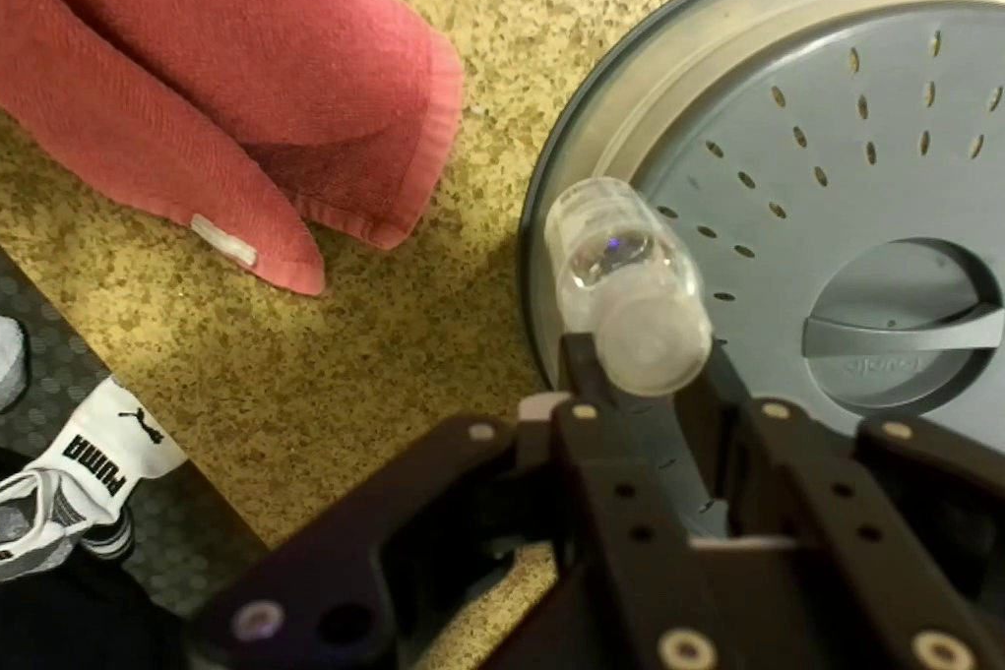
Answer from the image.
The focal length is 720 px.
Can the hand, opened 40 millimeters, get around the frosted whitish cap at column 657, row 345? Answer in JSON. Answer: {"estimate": true}
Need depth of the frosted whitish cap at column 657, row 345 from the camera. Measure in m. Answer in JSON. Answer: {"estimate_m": 0.152}
